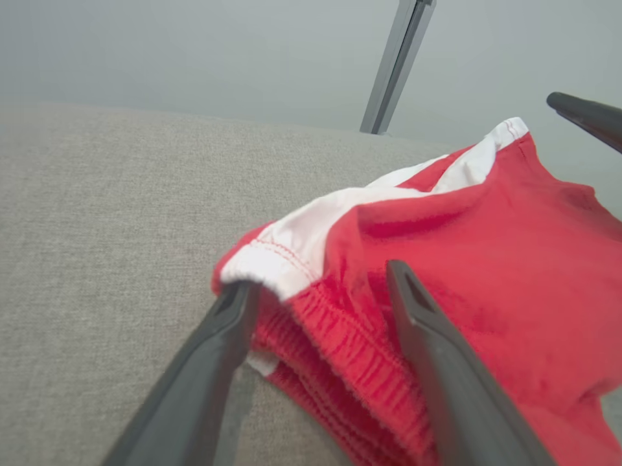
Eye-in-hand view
What is the distance between the camera and the spot at x=56, y=52 in millimetres? Answer in JSON.

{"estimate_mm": 473}

Which one is farther, camera-wise: the spot at x=324, y=87 or the spot at x=26, y=118? Answer in JSON.

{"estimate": "spot at x=324, y=87"}

Estimate depth: the spot at x=78, y=244. Measure in millimetres. Answer in JSON.

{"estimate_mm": 151}

What's the z-distance of the spot at x=186, y=380 from the camera in millimetres? Answer in JSON.

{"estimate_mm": 65}

What's nearer the camera in this picture, the spot at x=441, y=399 or the spot at x=145, y=340? Answer in JSON.

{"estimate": "spot at x=441, y=399"}

Measure the straight-line distance from the spot at x=78, y=244 to the spot at x=56, y=52. Measure in millimetres. Answer in JSON.

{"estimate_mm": 493}

